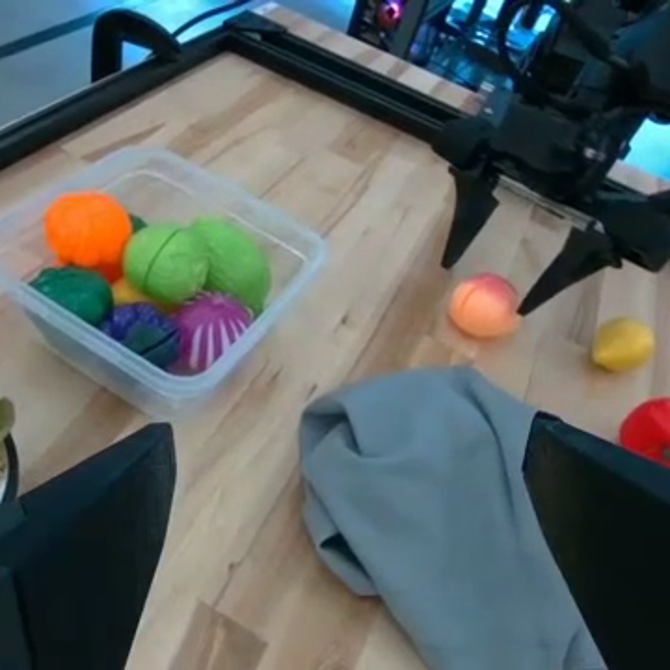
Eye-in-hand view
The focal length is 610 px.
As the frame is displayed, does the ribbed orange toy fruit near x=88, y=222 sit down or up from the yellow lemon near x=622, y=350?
up
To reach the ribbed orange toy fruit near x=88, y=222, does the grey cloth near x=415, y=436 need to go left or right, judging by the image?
left
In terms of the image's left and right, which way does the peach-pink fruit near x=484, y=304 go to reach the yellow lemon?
right
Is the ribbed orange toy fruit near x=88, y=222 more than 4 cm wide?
yes
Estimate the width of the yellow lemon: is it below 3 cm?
no
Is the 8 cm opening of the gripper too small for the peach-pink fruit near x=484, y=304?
no
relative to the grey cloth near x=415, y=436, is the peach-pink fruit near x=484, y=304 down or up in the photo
up
